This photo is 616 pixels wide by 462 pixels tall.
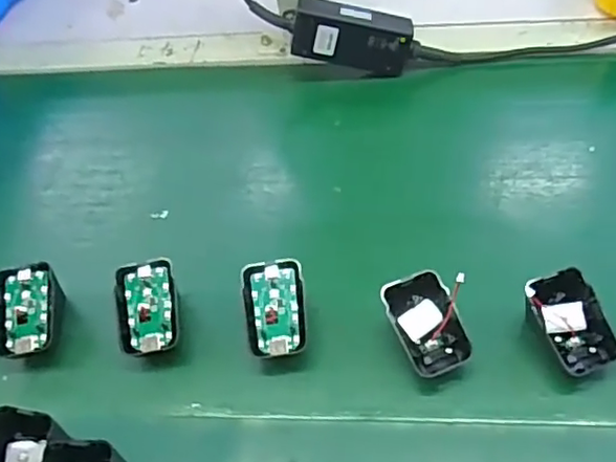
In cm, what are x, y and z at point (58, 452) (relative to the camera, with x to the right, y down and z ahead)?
(-14.8, 13.3, 37.8)

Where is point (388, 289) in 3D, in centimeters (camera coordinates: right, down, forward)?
(5.6, 4.1, 42.5)

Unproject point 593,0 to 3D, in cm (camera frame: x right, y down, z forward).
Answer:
(31.4, -25.2, 67.4)

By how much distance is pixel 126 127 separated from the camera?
65.5cm

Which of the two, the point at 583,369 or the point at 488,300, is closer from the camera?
the point at 583,369

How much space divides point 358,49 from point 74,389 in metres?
0.401

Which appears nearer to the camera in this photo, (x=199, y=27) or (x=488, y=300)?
(x=488, y=300)

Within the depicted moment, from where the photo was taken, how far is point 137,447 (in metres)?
0.410

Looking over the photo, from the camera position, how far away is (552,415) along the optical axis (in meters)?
0.386

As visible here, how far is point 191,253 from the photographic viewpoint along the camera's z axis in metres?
0.543

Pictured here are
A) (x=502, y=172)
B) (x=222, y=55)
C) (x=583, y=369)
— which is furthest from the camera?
(x=222, y=55)

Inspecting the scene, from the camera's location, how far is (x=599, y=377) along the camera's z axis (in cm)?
40.6

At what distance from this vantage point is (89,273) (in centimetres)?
54.0

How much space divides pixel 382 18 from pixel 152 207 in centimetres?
28.7

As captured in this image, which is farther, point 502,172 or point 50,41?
point 50,41

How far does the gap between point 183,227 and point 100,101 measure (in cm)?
22.1

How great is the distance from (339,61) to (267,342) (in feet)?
1.059

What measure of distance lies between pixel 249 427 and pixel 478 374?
0.161m

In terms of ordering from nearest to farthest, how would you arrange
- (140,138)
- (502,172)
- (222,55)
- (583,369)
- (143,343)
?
(583,369)
(143,343)
(502,172)
(140,138)
(222,55)

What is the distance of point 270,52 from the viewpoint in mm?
690

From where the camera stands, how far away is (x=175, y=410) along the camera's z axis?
0.431 metres

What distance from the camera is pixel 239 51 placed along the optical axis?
27.81 inches

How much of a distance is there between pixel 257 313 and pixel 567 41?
440 mm
